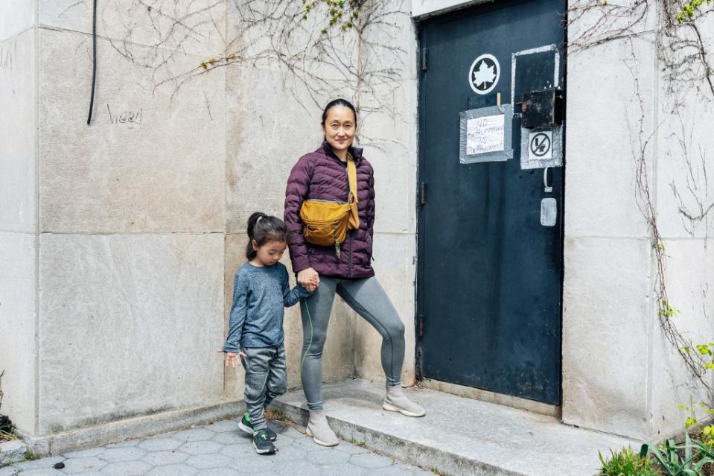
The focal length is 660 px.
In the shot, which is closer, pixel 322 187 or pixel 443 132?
pixel 322 187

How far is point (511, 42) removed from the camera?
4301 mm

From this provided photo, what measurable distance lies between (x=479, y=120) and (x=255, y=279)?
1.88 meters

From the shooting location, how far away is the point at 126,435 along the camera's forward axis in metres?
3.98

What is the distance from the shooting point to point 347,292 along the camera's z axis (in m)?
4.08

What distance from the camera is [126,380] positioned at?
13.2 feet

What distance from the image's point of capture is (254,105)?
462 cm

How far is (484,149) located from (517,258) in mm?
764

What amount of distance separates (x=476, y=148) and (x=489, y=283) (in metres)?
0.92

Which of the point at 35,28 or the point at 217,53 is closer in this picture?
the point at 35,28

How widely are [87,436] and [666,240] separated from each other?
347 cm

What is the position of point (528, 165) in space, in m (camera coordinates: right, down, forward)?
(1.09, -0.46, 4.23)

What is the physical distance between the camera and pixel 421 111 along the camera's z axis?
488cm

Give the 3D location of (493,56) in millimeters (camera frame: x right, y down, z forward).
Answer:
(906, -1204, 4402)

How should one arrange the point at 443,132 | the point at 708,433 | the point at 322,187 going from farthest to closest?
the point at 443,132 > the point at 322,187 > the point at 708,433

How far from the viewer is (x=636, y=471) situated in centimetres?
316

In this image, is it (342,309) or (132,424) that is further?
(342,309)

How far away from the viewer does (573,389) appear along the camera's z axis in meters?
3.92

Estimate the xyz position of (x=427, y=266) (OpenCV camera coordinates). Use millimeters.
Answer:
(518, 207, 4848)

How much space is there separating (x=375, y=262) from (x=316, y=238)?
1.24 metres

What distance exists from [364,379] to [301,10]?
282cm

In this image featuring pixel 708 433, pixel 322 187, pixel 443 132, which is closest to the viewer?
pixel 708 433

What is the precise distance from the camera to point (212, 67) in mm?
4375
